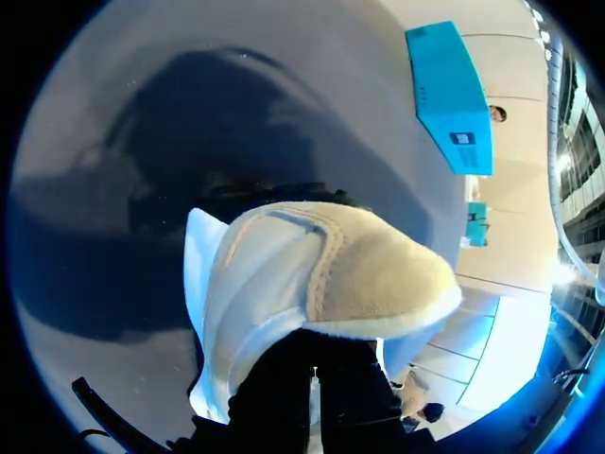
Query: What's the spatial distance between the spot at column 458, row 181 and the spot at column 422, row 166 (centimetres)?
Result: roughly 41.1 cm
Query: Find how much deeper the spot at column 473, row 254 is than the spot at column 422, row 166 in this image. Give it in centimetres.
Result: roughly 133.4 cm
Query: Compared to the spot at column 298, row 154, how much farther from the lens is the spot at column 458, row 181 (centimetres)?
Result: roughly 41.8 cm
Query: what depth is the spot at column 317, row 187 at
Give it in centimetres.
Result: roughly 15.1 cm
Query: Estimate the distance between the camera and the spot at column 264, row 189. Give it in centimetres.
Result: roughly 13.1 cm
